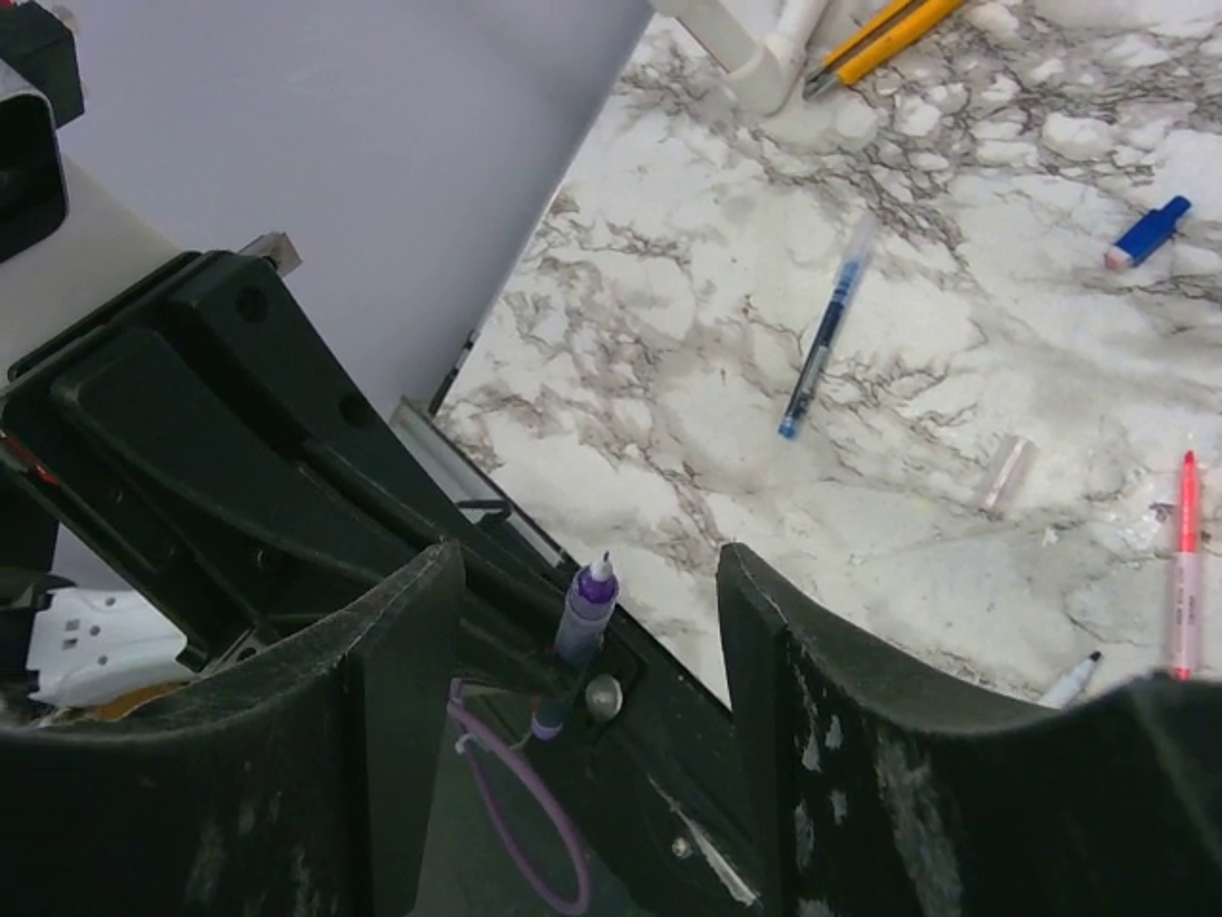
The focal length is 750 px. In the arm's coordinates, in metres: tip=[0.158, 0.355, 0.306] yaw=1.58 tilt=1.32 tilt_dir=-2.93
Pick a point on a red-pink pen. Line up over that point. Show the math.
Red-pink pen: at (1186, 581)
Where the gripper would land: (981, 674)
Offset right in the image ≈ 0.090 m
Offset up in the image ≈ 0.029 m
Image right, in the arm's axes = (cos(yaw), sin(yaw)) = (cos(1.58), sin(1.58)) = (-0.009, 1.000)
Image up, in the arm's axes = (-sin(yaw), cos(yaw)) = (-1.000, -0.009)
Move = offset right × image right + offset up × image up = 0.090 × (-0.009, 1.000) + 0.029 × (-1.000, -0.009) = (-0.030, 0.090) m
New position = tip + move = (0.158, 0.355) + (-0.030, 0.090) = (0.128, 0.445) m
Distance to move = √((-0.030)² + 0.090²) = 0.095 m
Lined up already (within 0.02 m)? 0.095 ≥ 0.02, so no
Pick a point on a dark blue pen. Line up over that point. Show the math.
Dark blue pen: at (860, 247)
Where the gripper would land: (981, 674)
Offset right in the image ≈ -0.021 m
Offset up in the image ≈ 0.253 m
Image right, in the arm's axes = (cos(yaw), sin(yaw)) = (cos(1.58), sin(1.58)) = (-0.009, 1.000)
Image up, in the arm's axes = (-sin(yaw), cos(yaw)) = (-1.000, -0.009)
Move = offset right × image right + offset up × image up = -0.021 × (-0.009, 1.000) + 0.253 × (-1.000, -0.009) = (-0.253, -0.023) m
New position = tip + move = (0.158, 0.355) + (-0.253, -0.023) = (-0.095, 0.332) m
Distance to move = √((-0.253)² + (-0.023)²) = 0.254 m
Lined up already (within 0.02 m)? 0.254 ≥ 0.02, so no
